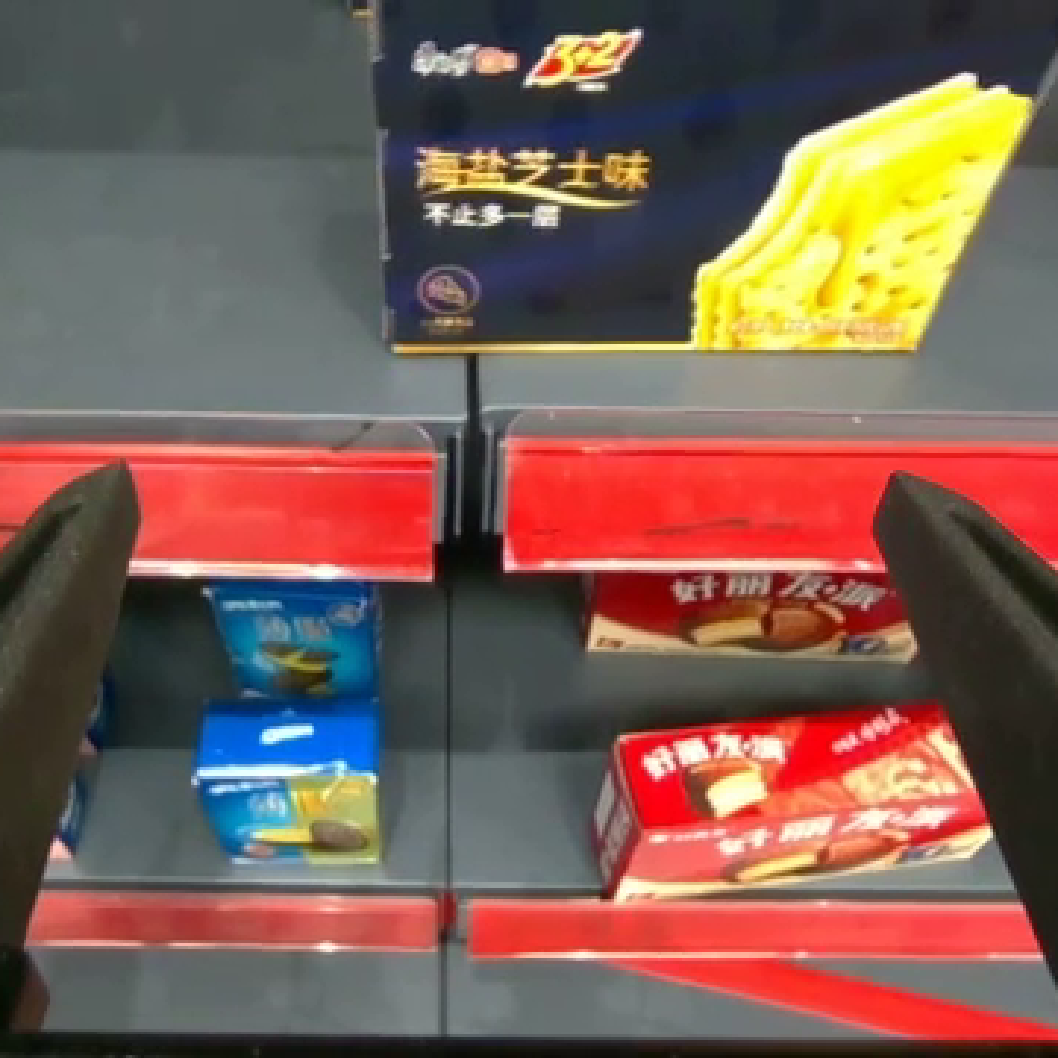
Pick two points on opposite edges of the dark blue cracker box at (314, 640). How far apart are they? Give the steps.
Actual size: about 9.4 cm
Opposite edges: (227, 640), (377, 640)
Apparent size = 377 - 227 = 150 px
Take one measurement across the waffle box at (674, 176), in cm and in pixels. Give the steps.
Actual size: about 15.3 cm
Opposite edges: (383, 176), (1000, 176)
Apparent size = 1000 - 383 = 617 px
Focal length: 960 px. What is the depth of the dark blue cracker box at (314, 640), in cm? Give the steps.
Distance = focal length * actual size / apparent size = 960 * 9.4 / 150 = 60.2 cm
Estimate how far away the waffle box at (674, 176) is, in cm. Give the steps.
Distance = focal length * actual size / apparent size = 960 * 15.3 / 617 = 23.8 cm
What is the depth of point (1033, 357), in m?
0.281
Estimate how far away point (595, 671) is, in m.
0.685
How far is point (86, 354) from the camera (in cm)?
28.7
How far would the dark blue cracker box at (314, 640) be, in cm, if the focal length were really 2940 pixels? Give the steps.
Distance = focal length * actual size / apparent size = 2940 * 9.4 / 150 = 184.2 cm
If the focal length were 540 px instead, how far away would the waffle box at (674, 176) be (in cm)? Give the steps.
Distance = focal length * actual size / apparent size = 540 * 15.3 / 617 = 13.4 cm
